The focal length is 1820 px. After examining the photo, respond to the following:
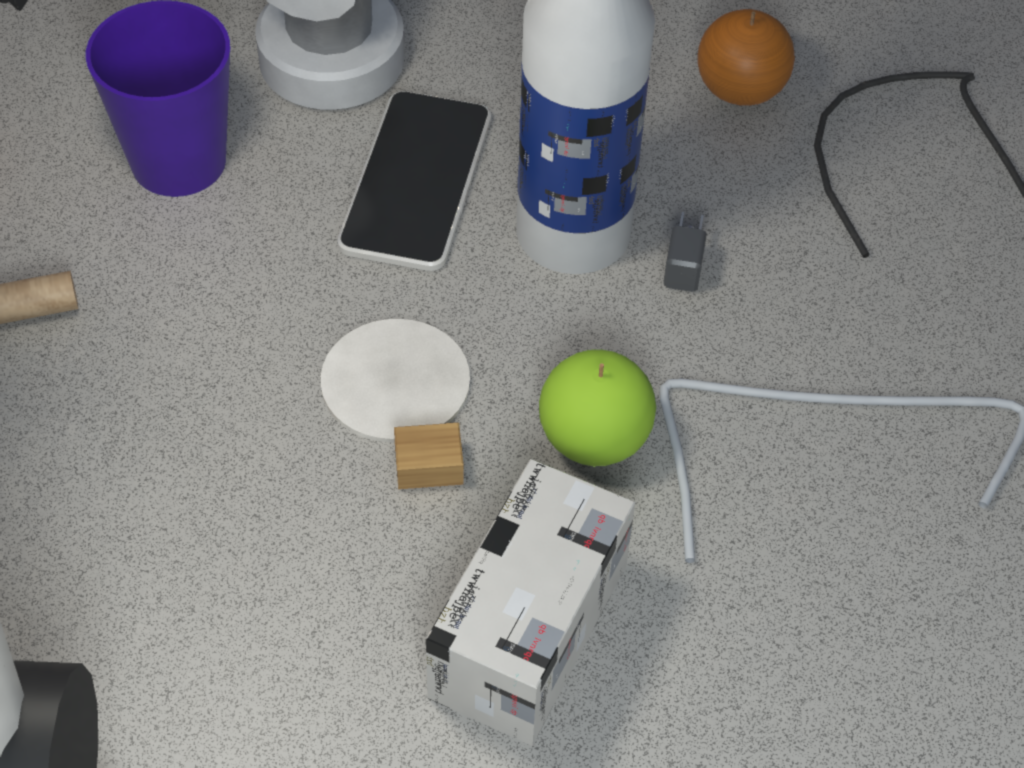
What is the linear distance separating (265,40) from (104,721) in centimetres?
49.8

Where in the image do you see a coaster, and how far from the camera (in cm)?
(394,378), 111.9 cm

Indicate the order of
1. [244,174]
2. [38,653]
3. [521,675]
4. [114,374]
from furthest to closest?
1. [244,174]
2. [114,374]
3. [38,653]
4. [521,675]

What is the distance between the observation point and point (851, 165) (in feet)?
4.062

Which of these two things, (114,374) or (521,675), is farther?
(114,374)

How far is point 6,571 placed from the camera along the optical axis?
3.403ft

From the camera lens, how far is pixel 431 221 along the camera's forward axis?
1.189 metres

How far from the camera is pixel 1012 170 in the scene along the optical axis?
1232 millimetres

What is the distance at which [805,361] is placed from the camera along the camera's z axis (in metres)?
1.138

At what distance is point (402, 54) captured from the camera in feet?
4.167

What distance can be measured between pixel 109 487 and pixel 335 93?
0.331m

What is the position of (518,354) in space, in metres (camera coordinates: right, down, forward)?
(0.004, -0.018, 1.137)

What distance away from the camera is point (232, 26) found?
130.6cm

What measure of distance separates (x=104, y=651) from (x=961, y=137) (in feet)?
2.204

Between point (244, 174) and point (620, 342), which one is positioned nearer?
point (620, 342)

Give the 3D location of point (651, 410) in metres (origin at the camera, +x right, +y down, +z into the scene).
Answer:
(0.081, 0.015, 1.058)

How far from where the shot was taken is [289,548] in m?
1.050

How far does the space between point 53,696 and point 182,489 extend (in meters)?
0.297
